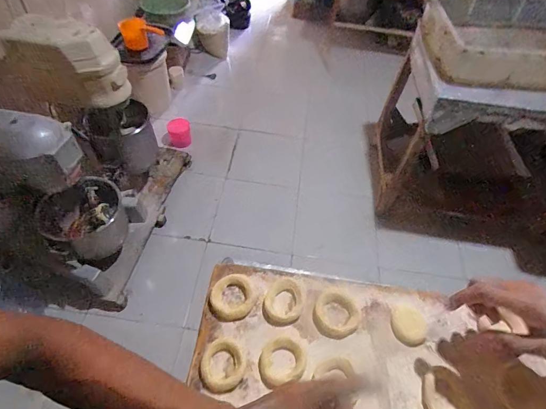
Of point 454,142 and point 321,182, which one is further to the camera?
point 321,182

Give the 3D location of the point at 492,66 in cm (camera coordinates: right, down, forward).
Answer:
(72.7, -45.8, 111.2)

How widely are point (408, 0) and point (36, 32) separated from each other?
89.54 inches

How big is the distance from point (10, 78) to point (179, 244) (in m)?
0.93

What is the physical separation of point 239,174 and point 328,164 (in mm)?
515

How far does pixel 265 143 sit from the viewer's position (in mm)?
2008

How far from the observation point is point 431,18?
122.6cm

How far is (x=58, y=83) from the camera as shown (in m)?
1.09

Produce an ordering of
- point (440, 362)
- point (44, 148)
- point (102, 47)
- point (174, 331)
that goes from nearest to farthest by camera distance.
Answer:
point (440, 362) → point (44, 148) → point (102, 47) → point (174, 331)

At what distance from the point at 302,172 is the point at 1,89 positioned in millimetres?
1401

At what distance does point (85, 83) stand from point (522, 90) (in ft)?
4.90

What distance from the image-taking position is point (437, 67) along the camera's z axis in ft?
4.05

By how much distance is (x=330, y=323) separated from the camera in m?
0.46

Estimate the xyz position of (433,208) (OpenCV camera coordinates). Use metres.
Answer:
(0.832, 0.021, 1.739)

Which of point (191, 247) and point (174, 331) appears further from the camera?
point (191, 247)

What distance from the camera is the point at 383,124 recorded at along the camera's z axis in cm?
194.1

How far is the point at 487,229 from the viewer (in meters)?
1.71

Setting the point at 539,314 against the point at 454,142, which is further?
the point at 454,142

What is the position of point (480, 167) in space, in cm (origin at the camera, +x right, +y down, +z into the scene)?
(97.0, -17.2, 157.5)

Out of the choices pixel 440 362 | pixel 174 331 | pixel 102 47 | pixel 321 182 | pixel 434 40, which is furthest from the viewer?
pixel 321 182

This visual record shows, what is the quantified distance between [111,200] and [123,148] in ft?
0.97

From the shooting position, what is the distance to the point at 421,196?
171.6 cm

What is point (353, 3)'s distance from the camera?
2345mm
